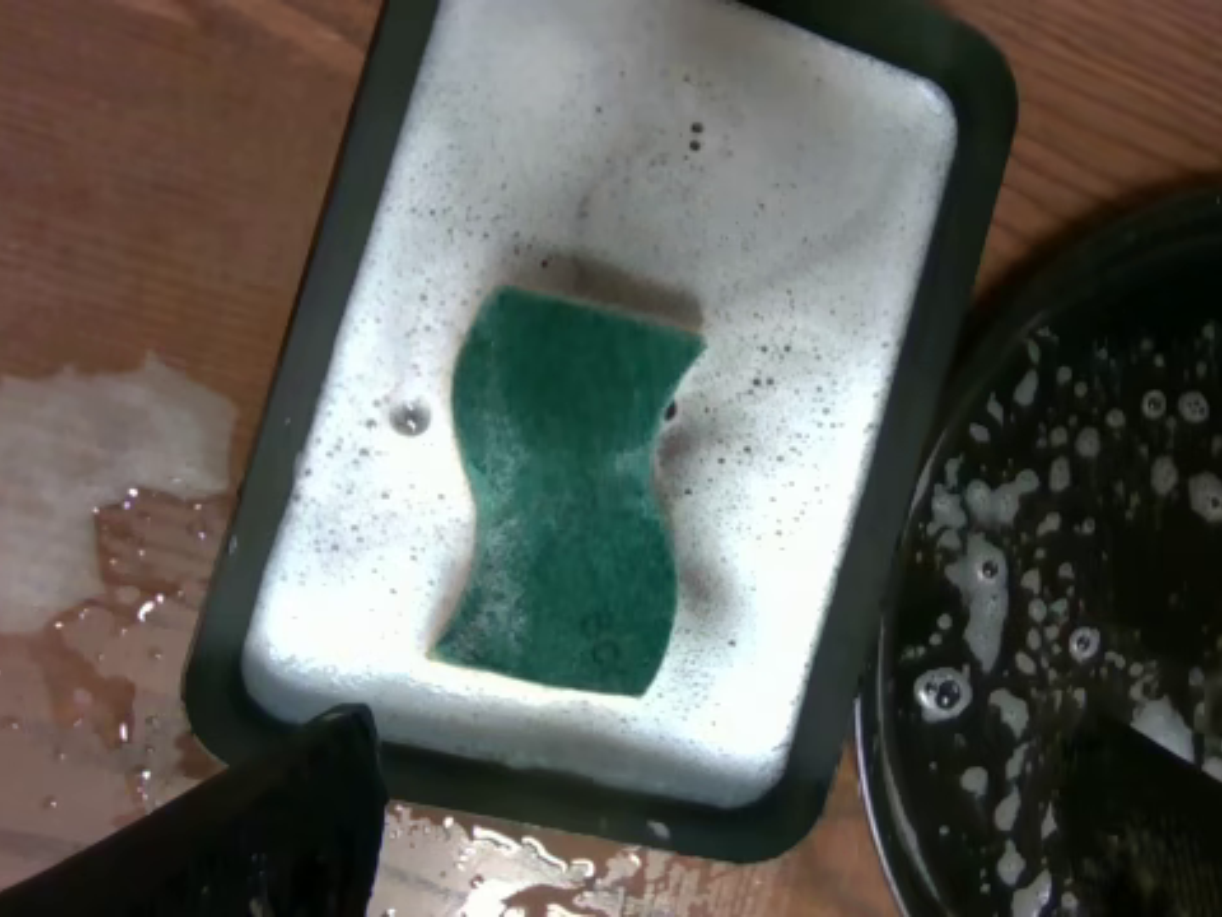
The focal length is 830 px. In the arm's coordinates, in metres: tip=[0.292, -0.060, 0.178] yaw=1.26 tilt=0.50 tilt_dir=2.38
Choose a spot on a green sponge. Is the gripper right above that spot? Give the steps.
Green sponge: at (571, 370)
Going straight down, the gripper lands at: (591, 562)
Gap right in the image ≈ -0.006 m
Gap up in the image ≈ 0.058 m
Image right, in the arm's axes = (cos(yaw), sin(yaw)) = (cos(1.26), sin(1.26)) = (0.306, 0.952)
Image up, in the arm's axes = (-sin(yaw), cos(yaw)) = (-0.952, 0.306)
Move = gap right · image right + gap up · image up = -0.006 · (0.306, 0.952) + 0.058 · (-0.952, 0.306) = (-0.057, 0.012) m
Target = tip + move = (0.292, -0.060) + (-0.057, 0.012) = (0.235, -0.048) m
Length of the move = √((-0.057)² + 0.012²) = 0.058 m
Lined up (within 0.02 m)? 0.058 ≥ 0.02, so no
